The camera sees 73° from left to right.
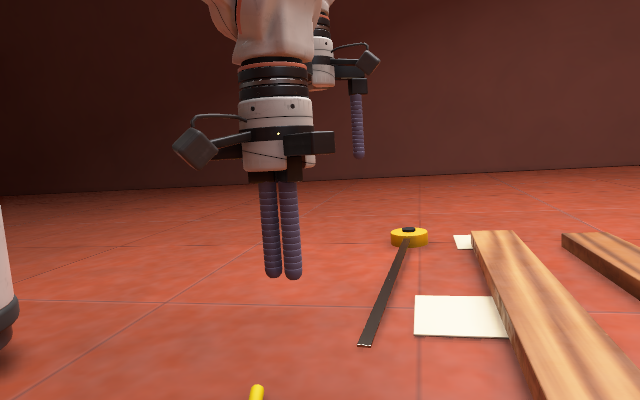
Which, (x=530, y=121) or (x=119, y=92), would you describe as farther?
(x=119, y=92)

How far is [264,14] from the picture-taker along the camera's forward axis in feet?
1.131

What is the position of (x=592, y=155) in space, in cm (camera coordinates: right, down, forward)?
(198.0, -32.3, 312.5)

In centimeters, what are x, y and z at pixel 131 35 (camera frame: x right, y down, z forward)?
(-167.6, -146.2, 382.4)

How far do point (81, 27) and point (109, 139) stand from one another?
3.398 feet

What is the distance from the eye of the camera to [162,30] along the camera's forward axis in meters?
3.751

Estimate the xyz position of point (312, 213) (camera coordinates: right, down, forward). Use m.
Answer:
(-0.032, 0.058, 1.839)

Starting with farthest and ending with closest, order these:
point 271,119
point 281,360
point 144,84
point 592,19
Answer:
point 144,84, point 592,19, point 281,360, point 271,119

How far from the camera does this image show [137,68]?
3853 mm

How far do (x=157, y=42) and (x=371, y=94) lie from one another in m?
1.948

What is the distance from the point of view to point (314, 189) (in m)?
2.902

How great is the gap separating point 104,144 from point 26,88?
3.238 ft

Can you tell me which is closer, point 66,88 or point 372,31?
point 372,31

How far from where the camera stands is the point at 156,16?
147.50 inches

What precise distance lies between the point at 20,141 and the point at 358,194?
369.3 centimetres

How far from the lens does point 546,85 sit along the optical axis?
3132 millimetres

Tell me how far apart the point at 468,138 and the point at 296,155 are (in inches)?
125.89

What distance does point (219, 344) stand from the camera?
2.069 feet

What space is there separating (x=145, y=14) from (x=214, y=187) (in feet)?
5.399

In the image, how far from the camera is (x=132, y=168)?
4.000 m

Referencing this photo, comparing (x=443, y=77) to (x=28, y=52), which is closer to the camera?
(x=443, y=77)

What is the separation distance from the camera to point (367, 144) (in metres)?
3.481

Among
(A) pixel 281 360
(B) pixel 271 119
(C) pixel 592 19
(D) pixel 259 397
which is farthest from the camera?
(C) pixel 592 19
